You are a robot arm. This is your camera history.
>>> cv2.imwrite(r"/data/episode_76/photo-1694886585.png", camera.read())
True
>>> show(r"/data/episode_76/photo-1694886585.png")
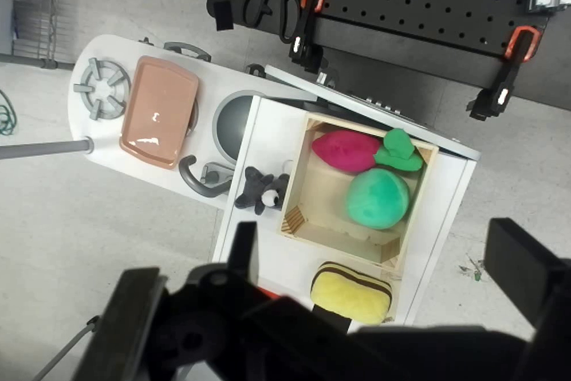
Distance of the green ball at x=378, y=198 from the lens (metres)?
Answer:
Somewhere near 0.412 m.
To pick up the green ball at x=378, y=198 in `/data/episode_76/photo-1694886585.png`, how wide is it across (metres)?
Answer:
About 0.062 m across.
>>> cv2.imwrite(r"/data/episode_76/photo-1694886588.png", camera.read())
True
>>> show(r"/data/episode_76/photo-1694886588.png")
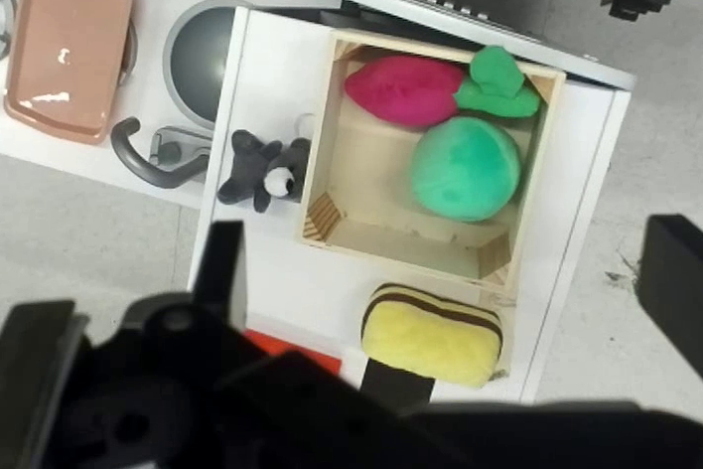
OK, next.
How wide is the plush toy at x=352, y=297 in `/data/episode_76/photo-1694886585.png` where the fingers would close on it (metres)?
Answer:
I'd say 0.052 m.
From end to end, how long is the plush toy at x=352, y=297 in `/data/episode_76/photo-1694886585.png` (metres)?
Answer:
Somewhere around 0.089 m.
